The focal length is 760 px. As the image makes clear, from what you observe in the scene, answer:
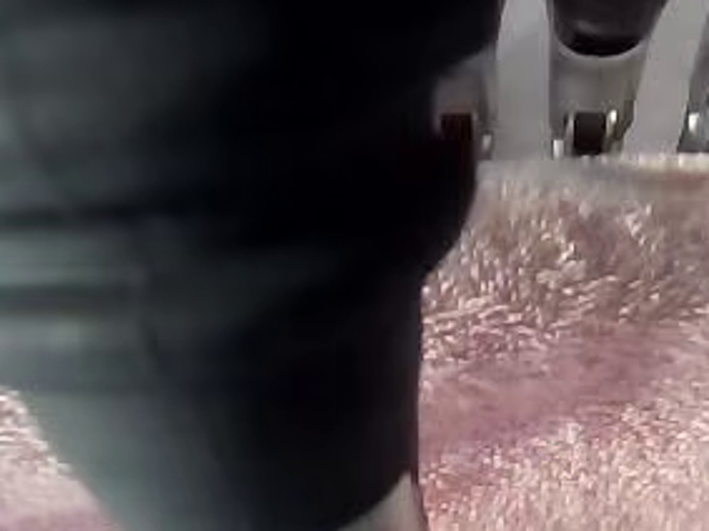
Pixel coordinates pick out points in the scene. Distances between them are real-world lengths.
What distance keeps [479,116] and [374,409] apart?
0.066 metres

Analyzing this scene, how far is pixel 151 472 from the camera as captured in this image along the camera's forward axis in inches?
2.40

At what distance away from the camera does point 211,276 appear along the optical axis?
0.177 feet

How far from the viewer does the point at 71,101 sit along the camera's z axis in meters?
0.050

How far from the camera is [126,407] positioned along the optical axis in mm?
59

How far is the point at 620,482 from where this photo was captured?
4.66 inches

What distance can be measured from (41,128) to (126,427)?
0.022m

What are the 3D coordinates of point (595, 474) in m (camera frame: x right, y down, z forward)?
(0.040, 0.034, 0.119)

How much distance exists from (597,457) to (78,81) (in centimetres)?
9.9

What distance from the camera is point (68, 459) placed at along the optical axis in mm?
65

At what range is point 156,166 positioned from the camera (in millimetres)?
51

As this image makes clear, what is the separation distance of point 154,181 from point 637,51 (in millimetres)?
90

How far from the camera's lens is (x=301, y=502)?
61mm

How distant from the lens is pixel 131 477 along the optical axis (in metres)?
0.062

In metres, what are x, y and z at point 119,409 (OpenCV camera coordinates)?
(-0.018, 0.011, 0.059)

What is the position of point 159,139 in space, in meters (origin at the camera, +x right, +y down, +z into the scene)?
(-0.012, -0.007, 0.051)

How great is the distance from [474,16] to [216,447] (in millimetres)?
38
